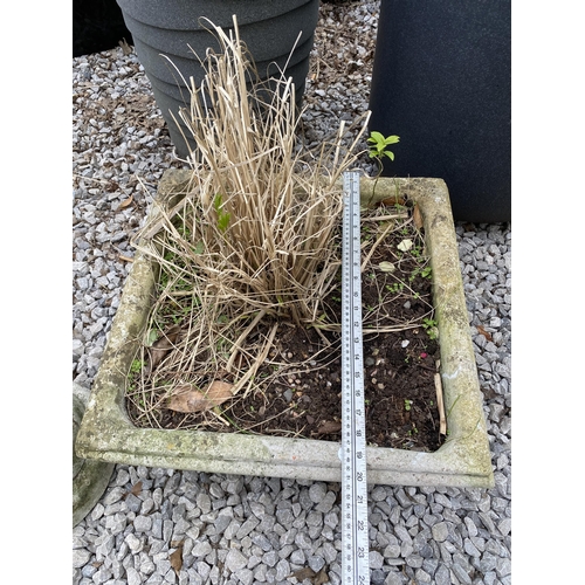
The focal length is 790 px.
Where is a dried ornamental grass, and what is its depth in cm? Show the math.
Location: (241, 232)
Edge pixels: (210, 411), (283, 74)
Apparent size = sqrt((283 - 210)**2 + (411 - 74)**2) = 345 px
Physical size ~ 46.0 cm
Depth = focal length * physical size / apparent size = 790 * 46.0 / 345 = 105.3 cm
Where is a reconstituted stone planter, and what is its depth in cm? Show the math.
Location: (283, 451)
Edge pixels: (83, 419), (473, 359)
Apparent size = sqrt((473 - 83)**2 + (419 - 359)**2) = 395 px
Physical size ~ 47.2 cm
Depth = focal length * physical size / apparent size = 790 * 47.2 / 395 = 94.4 cm
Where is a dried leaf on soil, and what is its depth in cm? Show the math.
Location: (199, 397)
Edge pixels: (169, 404), (231, 391)
Apparent size = sqrt((231 - 169)**2 + (404 - 391)**2) = 63 px
Physical size ~ 8.2 cm
Depth = focal length * physical size / apparent size = 790 * 8.2 / 63 = 102.8 cm
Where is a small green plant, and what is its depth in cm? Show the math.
Location: (380, 151)
Edge pixels: (372, 199), (382, 133)
Apparent size = sqrt((382 - 372)**2 + (199 - 133)**2) = 67 px
Physical size ~ 9.4 cm
Depth = focal length * physical size / apparent size = 790 * 9.4 / 67 = 110.8 cm
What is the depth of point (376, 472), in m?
0.94
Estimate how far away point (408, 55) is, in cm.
127.2
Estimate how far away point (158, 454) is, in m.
0.94
